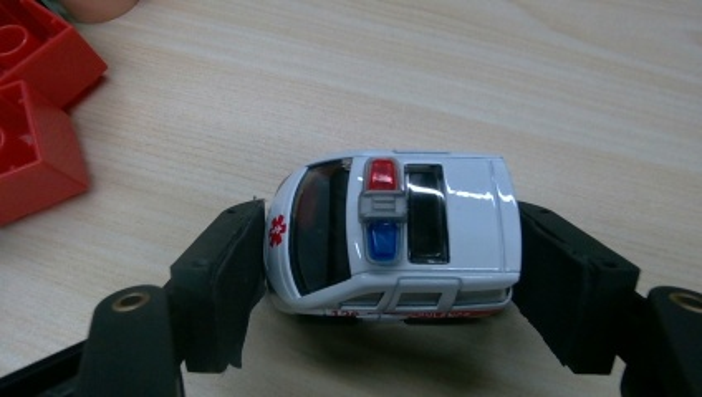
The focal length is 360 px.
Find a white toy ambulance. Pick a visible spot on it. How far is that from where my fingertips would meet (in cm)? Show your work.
Where the fingertips would meet: pixel (378, 219), depth ≈ 11.2 cm
White toy ambulance: pixel (396, 237), depth ≈ 6.4 cm
Forward = object depth - fingertip depth = 6.4 - 11.2 = -4.8 cm
Right of the fingertips ≈ -0.1 cm
Down from the fingertips ≈ 0.0 cm
Distance = sqrt(forward^2 + right^2 + down^2) = sqrt((-4.8)^2 + (-0.1)^2 + 0.0^2) = 4.8 cm
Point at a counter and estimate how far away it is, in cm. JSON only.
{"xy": [537, 91], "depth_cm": 13.4}
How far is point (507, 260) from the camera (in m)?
0.066
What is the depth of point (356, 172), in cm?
7.3
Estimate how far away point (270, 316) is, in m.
0.104
